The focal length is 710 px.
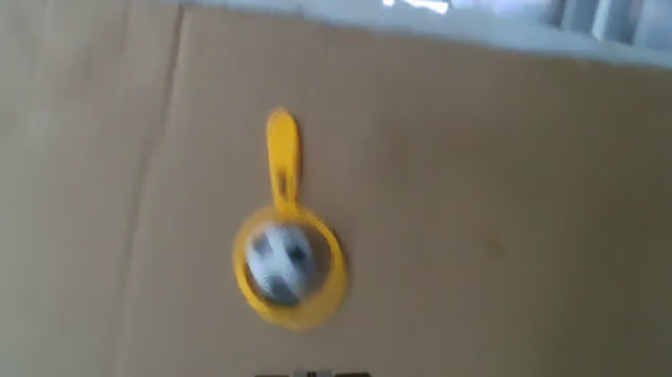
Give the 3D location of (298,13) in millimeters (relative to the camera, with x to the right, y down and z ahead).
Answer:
(-21, -98, 402)

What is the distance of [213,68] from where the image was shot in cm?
39.8

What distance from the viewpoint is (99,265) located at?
40.0 cm

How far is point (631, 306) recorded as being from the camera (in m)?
0.38

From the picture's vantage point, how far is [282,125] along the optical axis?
15.49 inches

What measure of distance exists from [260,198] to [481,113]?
129 mm

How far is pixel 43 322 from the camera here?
1.315 feet

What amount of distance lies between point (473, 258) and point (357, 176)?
7.6cm

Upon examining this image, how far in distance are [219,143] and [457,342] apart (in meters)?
0.17

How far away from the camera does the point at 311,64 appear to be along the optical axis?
1.297ft

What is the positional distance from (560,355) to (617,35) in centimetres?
17.5

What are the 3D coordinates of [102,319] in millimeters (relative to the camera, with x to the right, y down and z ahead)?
(-131, 73, 399)

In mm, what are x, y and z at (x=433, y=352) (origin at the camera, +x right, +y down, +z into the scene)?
(52, 88, 385)

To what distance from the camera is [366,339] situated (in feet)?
1.27

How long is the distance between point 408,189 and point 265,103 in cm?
9.2

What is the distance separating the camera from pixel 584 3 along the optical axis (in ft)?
1.29

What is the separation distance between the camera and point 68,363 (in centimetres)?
39.9

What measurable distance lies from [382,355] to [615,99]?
0.18 meters
